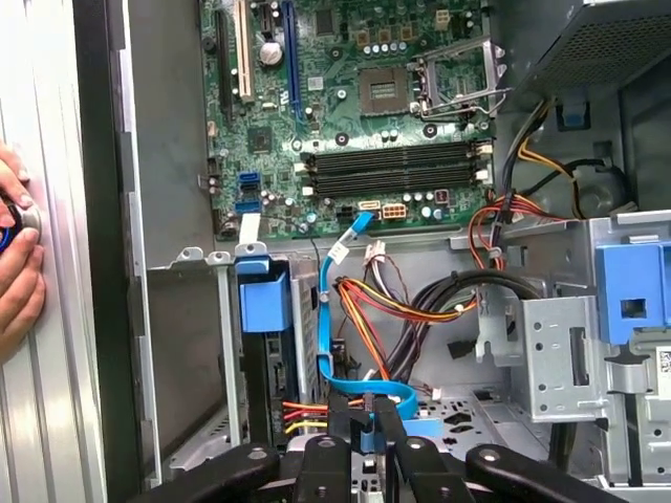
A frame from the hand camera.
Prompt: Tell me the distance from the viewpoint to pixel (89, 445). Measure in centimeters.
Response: about 40.4 centimeters

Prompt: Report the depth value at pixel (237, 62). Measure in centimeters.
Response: about 36.1 centimeters

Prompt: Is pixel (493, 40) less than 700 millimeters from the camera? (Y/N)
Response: Y

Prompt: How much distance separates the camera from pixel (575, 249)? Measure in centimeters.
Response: about 21.4 centimeters

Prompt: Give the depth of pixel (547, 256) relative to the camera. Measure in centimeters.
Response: about 25.1 centimeters

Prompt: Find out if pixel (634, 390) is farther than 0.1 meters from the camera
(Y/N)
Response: Y

